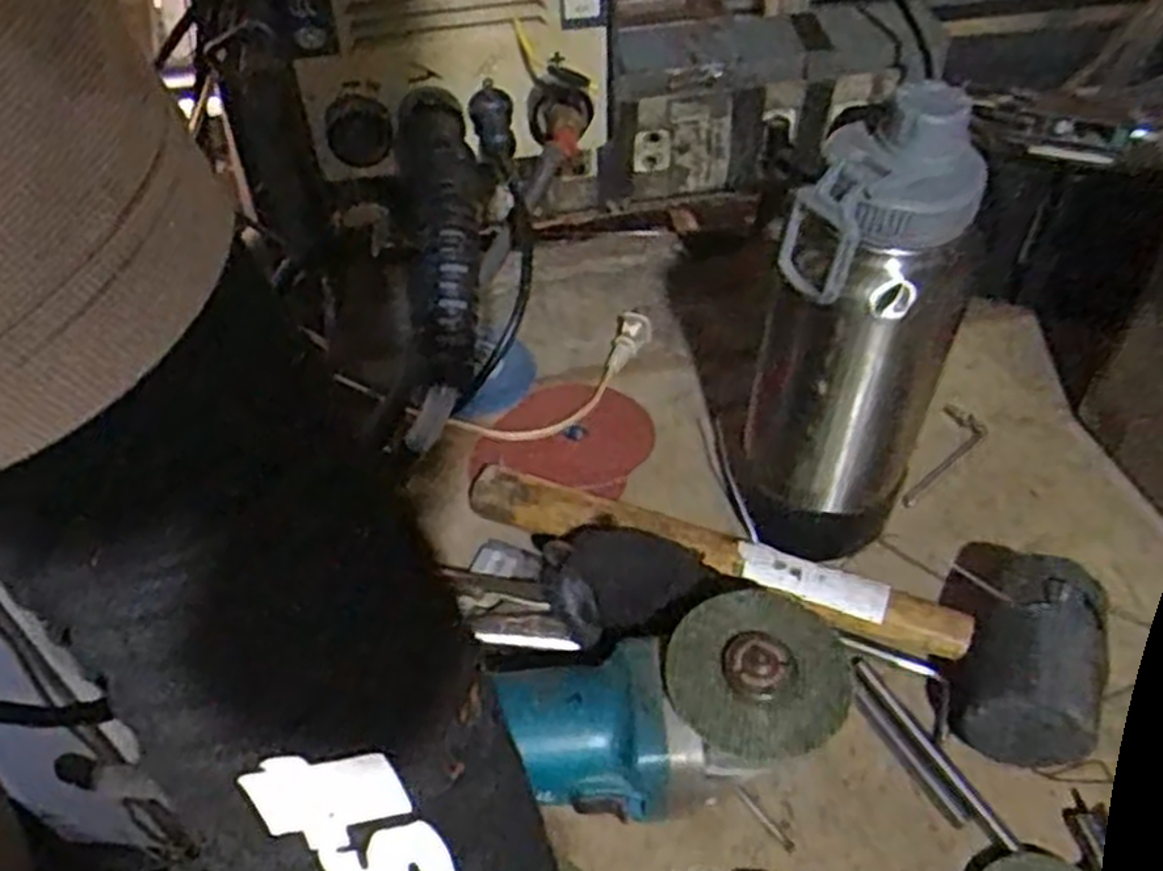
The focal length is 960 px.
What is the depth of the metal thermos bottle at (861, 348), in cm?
46.5
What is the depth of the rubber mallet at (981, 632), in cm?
51.7
